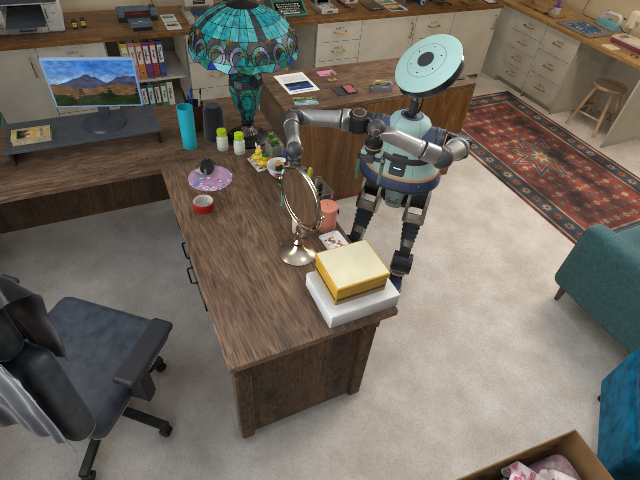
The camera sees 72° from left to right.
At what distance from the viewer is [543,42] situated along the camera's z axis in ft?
14.62

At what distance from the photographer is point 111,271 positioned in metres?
2.73

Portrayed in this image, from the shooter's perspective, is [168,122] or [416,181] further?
[168,122]

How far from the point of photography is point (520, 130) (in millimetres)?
4340

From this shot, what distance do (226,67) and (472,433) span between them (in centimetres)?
207.4

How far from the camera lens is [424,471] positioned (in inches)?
79.88

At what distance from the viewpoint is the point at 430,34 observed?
445.8 cm

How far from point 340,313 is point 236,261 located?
51.1 cm

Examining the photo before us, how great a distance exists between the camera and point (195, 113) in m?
2.42

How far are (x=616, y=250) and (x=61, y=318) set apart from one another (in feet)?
8.81

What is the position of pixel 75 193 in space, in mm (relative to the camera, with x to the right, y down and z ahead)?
(-1527, -290, 2772)

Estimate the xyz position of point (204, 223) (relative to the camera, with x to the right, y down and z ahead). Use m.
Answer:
(-0.514, -0.073, 1.976)

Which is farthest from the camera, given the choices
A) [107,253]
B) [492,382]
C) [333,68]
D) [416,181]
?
[333,68]

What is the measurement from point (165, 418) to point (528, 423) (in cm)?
178.7

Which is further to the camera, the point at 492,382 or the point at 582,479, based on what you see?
the point at 492,382

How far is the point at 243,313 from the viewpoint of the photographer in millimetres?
1648

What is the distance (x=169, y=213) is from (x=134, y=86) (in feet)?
3.55

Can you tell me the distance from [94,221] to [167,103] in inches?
54.08

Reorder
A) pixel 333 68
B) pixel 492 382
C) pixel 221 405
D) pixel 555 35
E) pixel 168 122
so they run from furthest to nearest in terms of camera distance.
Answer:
pixel 555 35, pixel 333 68, pixel 168 122, pixel 492 382, pixel 221 405

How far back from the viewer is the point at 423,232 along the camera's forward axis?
3187 millimetres

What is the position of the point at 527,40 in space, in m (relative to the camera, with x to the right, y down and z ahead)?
(2.161, -2.078, 4.623)

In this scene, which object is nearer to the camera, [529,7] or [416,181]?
[416,181]

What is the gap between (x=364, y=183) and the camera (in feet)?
7.80
